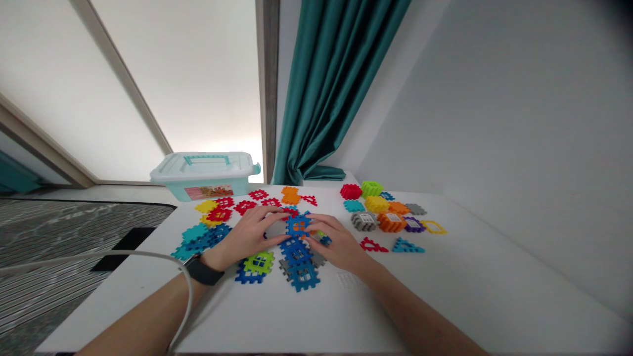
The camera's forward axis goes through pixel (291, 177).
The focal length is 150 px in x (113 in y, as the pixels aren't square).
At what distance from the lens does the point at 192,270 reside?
0.23 meters

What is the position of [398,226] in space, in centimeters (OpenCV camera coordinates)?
(26.7, 16.4, 38.7)

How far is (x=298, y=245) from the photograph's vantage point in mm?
344

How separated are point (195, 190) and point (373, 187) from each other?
532 millimetres

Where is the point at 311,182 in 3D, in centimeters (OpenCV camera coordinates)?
(13.0, 4.8, 103.3)

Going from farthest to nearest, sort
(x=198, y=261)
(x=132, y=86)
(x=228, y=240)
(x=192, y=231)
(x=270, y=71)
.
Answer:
(x=132, y=86), (x=270, y=71), (x=192, y=231), (x=228, y=240), (x=198, y=261)

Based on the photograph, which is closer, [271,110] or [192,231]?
[192,231]

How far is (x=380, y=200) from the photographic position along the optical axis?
45.6 cm

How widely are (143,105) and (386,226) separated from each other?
1429 millimetres

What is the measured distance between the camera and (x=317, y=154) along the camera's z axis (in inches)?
40.33

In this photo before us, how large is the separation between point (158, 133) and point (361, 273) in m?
1.42

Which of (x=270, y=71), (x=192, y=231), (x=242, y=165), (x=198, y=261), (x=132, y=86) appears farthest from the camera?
(x=132, y=86)

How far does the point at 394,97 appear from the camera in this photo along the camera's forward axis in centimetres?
87.6

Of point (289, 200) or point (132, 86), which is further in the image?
point (132, 86)

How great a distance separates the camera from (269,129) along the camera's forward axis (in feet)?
3.25

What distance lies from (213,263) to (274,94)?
97.4 centimetres

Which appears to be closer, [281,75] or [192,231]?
[192,231]

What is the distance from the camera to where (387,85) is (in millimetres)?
842

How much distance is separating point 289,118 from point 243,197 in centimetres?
59.1

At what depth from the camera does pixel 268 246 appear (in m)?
0.30

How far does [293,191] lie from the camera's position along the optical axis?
0.53 meters

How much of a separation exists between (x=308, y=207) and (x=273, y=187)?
15.5cm

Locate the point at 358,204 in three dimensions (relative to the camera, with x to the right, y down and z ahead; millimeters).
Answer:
(210, 113, 492)
